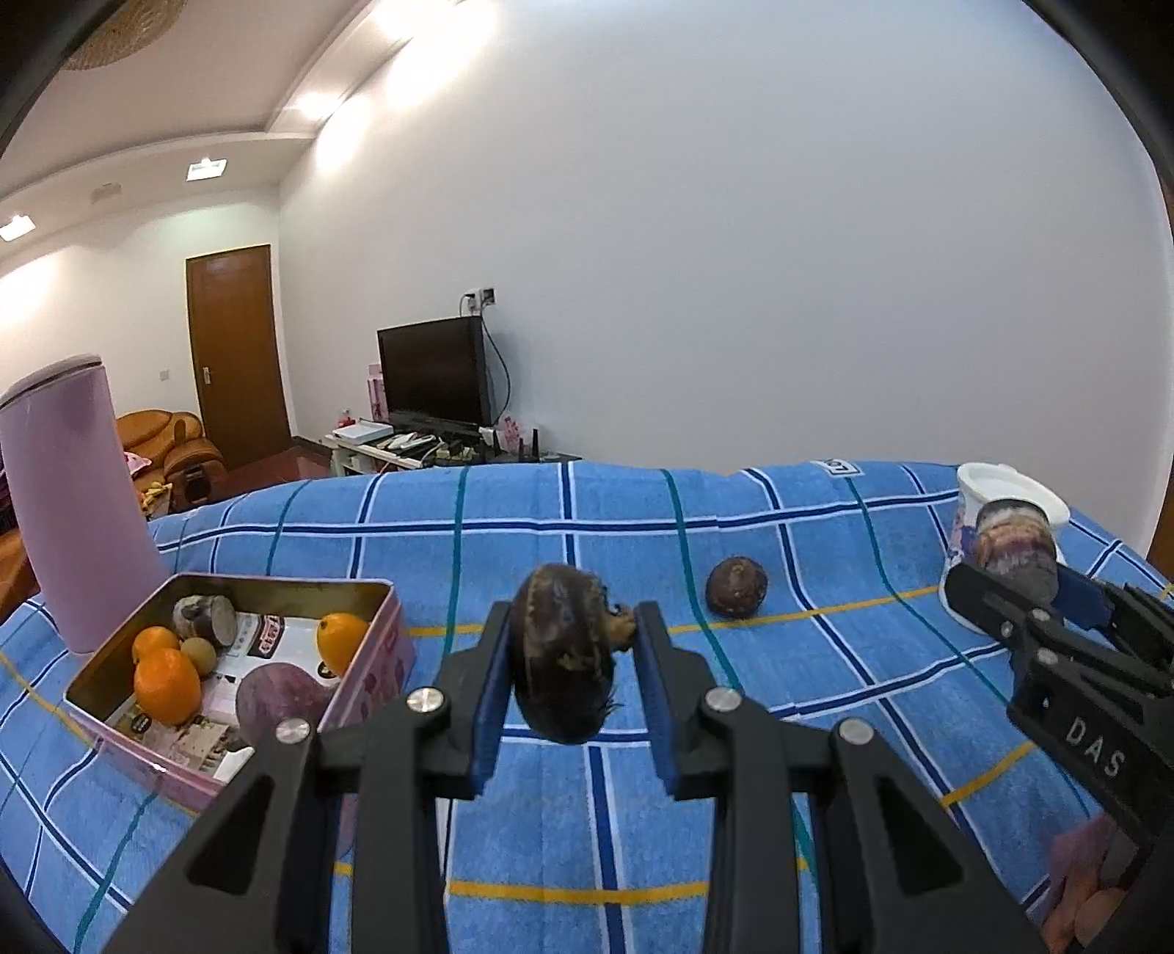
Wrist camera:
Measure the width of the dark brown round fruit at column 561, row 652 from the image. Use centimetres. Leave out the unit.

2.4

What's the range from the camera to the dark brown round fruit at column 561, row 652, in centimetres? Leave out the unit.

9.4

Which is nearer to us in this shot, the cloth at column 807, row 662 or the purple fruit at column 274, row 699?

purple fruit

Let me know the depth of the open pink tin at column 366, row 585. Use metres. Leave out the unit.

0.236

